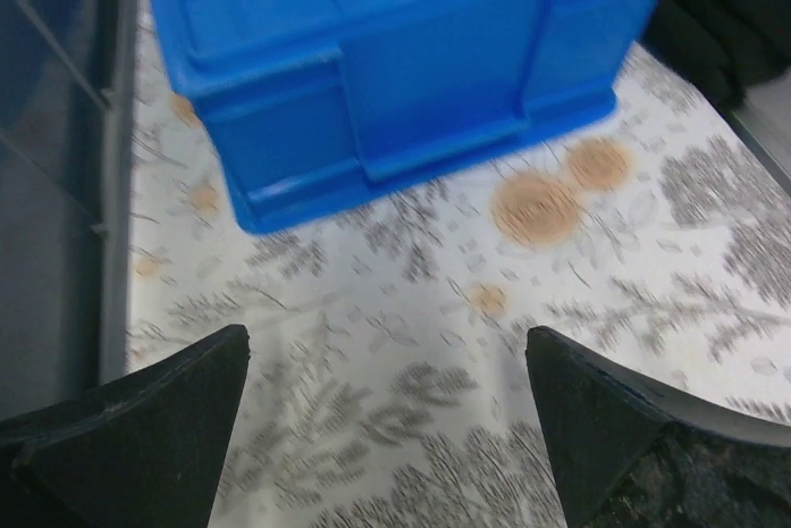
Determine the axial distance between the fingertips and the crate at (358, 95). 8.8 centimeters forward.
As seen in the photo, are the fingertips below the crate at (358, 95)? Yes.
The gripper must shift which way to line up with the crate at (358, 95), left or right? Easy: left.
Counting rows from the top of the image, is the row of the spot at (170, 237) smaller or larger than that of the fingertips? The row number is smaller for the spot at (170, 237).
